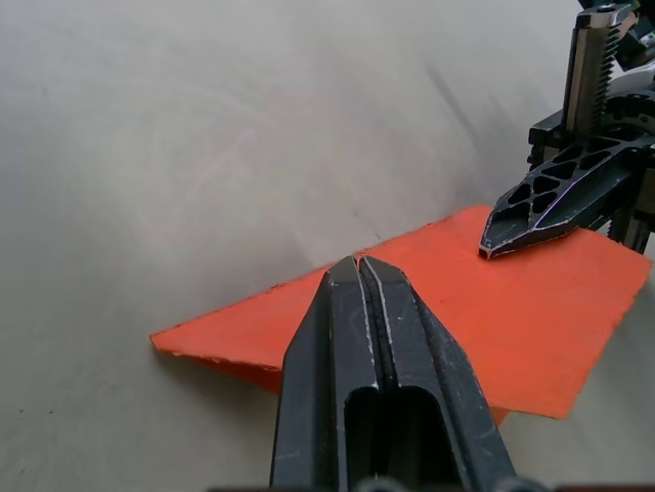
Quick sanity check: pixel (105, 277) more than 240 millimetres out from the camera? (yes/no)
no
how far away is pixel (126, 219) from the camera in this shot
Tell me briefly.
That's 104 millimetres.
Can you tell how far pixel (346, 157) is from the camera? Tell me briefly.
Roughly 159 millimetres from the viewpoint.
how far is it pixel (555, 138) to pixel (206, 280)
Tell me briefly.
Straight line: 160 millimetres.
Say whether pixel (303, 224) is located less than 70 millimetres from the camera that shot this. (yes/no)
no
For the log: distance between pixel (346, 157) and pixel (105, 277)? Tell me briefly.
Estimated: 96 millimetres.
